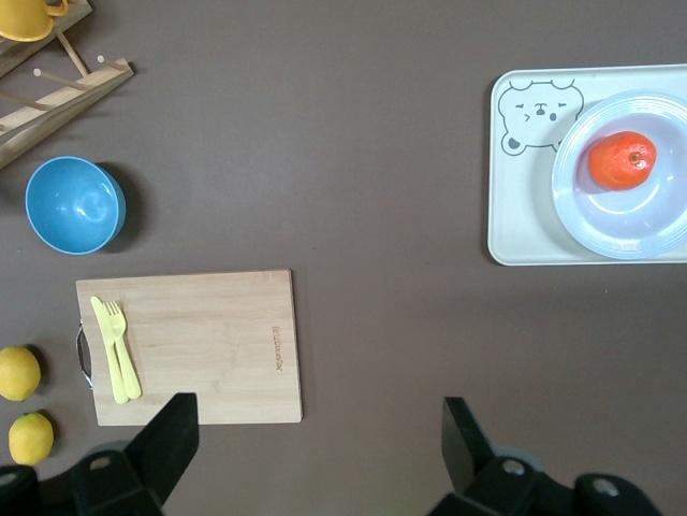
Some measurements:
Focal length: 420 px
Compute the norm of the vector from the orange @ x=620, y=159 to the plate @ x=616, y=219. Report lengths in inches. Close to 3.9 inches.
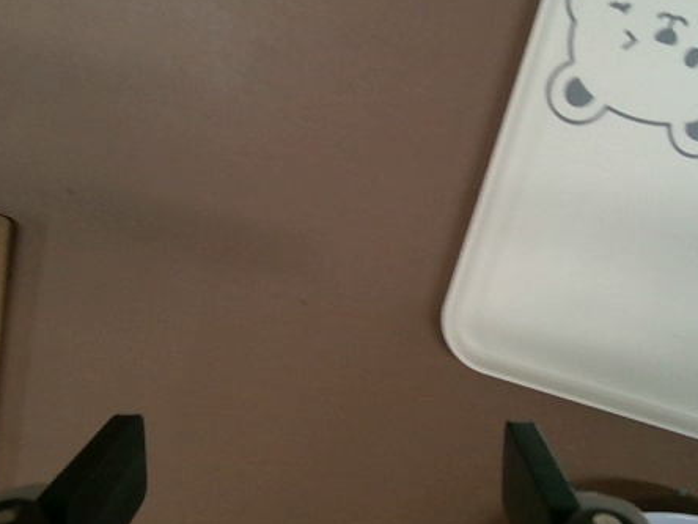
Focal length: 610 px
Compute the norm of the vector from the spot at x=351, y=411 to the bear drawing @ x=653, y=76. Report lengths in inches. Close to 10.6 inches.
